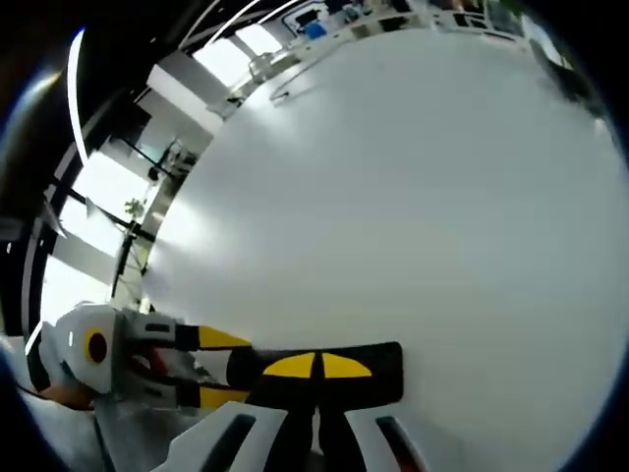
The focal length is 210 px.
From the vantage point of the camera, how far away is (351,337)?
13.2 centimetres

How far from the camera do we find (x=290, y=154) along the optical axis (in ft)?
0.90

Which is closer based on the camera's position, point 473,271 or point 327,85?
point 473,271

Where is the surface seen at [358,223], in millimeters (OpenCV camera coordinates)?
(34, -25, 167)

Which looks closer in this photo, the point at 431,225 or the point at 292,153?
the point at 431,225

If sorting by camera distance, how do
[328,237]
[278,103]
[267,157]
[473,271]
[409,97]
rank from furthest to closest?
[278,103], [267,157], [409,97], [328,237], [473,271]

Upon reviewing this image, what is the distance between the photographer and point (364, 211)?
0.553ft

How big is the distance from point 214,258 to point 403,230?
0.25 m

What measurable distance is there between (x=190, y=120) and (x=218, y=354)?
501.5cm

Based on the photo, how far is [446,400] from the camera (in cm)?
8.2

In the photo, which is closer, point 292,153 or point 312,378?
point 312,378

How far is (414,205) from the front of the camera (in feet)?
0.48

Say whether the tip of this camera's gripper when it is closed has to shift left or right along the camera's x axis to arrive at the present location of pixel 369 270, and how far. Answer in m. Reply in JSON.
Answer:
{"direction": "right", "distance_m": 0.026}

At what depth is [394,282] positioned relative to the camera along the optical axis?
0.13m

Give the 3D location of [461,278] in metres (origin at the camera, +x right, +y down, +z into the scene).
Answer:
(0.091, 0.016, 0.108)

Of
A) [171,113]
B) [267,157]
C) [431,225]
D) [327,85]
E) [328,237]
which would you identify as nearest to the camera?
[431,225]

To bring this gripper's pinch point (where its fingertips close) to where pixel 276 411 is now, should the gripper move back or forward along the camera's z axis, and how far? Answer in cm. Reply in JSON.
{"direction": "back", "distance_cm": 7.2}

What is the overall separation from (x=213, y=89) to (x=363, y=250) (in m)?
4.76

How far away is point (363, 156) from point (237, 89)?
3657 millimetres

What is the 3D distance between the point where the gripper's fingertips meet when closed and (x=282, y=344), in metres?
0.05

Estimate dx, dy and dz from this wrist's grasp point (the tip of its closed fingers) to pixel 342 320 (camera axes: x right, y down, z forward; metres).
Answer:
(0.007, -0.009, 0.014)

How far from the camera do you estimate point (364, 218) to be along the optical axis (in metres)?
0.17

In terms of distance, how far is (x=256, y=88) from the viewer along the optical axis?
226.0 cm

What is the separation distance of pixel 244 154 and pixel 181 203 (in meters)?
0.33

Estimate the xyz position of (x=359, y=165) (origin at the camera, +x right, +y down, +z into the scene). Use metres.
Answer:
(0.043, -0.089, 0.193)

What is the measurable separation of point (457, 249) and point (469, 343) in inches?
2.44

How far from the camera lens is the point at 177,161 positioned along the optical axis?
1.70 metres
